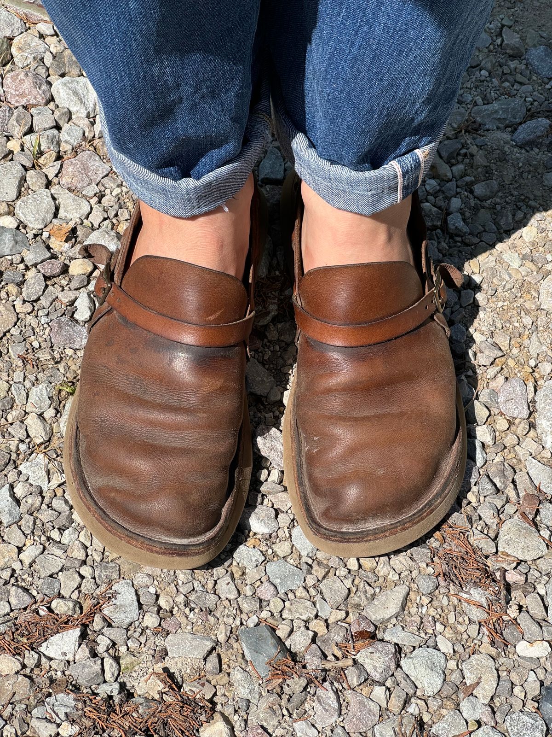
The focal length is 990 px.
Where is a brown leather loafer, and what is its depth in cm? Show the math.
Location: (371, 400)
Edge pixels: (371, 553), (413, 197)
Apparent size = sqrt((413 - 371)^2 + (553 - 197)^2) = 358 px
True size: about 21.3 cm
Depth = focal length * true size / apparent size = 990 * 21.3 / 358 = 58.9 cm
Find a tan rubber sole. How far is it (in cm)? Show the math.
Location: (153, 547)
Edge pixels: (72, 503), (237, 522)
Apparent size = sqrt((237 - 72)^2 + (522 - 503)^2) = 166 px
True size: about 9.7 cm
Depth = focal length * true size / apparent size = 990 * 9.7 / 166 = 57.8 cm
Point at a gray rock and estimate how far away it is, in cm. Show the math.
Location: (500, 114)
Edge pixels: (474, 118), (526, 108)
Apparent size = sqrt((526 - 474)^2 + (118 - 108)^2) = 53 px
True size: about 4.2 cm
Depth = focal length * true size / apparent size = 990 * 4.2 / 53 = 78.5 cm
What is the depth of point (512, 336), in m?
0.691
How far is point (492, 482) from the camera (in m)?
0.636
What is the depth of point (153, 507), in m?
0.566
